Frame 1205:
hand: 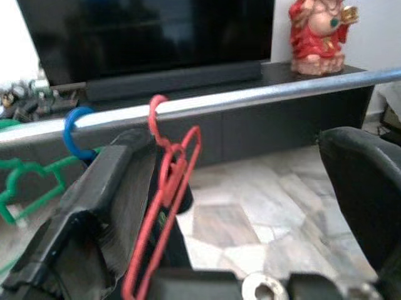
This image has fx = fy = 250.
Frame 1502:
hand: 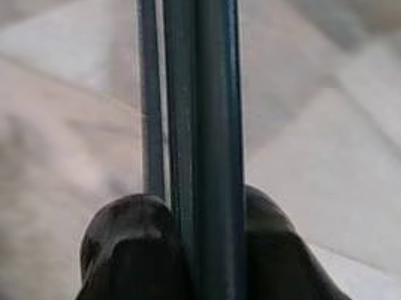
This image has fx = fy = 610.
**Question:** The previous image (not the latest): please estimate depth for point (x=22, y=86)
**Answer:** It's about 1089mm away.

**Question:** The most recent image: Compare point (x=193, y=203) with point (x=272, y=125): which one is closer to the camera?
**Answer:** Point (x=193, y=203).

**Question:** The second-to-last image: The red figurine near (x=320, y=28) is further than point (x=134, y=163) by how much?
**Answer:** Around 1028mm deeper.

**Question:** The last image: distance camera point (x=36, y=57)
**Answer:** Estimated at 811mm.

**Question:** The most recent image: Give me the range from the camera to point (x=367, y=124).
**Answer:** Somewhere near 815mm.

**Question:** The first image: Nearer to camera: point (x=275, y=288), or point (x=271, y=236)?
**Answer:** Point (x=275, y=288) is closer to the camera.

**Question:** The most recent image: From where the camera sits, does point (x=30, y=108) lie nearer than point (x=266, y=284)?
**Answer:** No

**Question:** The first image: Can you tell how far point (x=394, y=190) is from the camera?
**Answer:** It's roughly 62mm from the lens.

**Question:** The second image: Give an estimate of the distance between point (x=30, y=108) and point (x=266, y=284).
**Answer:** They're about 763mm apart.

